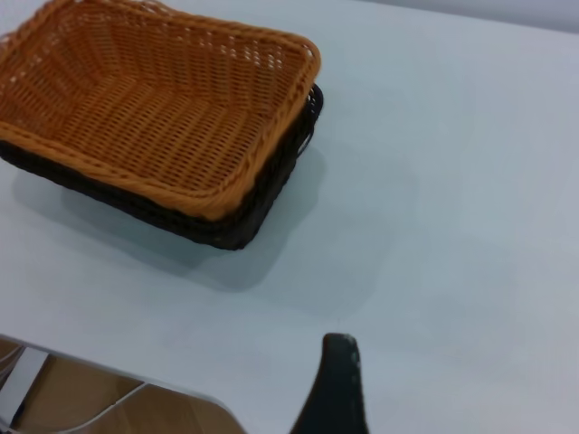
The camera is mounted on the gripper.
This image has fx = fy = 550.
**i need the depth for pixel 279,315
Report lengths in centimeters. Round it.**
51 centimeters

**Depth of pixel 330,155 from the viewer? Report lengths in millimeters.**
603 millimeters

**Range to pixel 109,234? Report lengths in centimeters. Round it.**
57 centimeters

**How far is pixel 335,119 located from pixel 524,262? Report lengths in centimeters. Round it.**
25 centimeters

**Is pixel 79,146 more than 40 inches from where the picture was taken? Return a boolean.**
False

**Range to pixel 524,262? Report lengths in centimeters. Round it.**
52 centimeters

